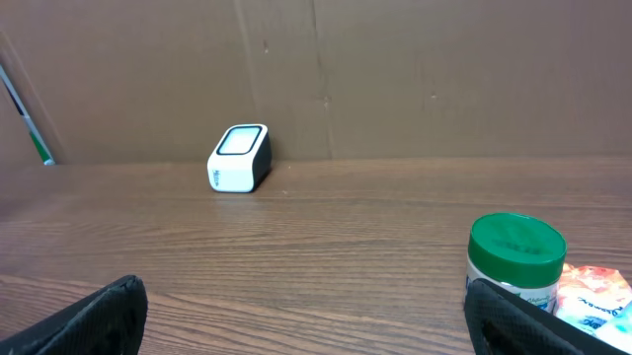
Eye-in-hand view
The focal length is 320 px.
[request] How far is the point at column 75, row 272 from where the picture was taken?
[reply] roughly 0.423 m
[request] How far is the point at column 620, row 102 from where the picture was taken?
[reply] roughly 0.493 m
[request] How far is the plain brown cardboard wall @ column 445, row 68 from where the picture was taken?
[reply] roughly 0.536 m
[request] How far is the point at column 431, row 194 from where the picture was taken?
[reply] roughly 0.486 m
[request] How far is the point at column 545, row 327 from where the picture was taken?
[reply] roughly 0.067 m
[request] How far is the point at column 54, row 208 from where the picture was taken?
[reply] roughly 0.618 m
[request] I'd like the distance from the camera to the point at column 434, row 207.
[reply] roughly 0.455 m
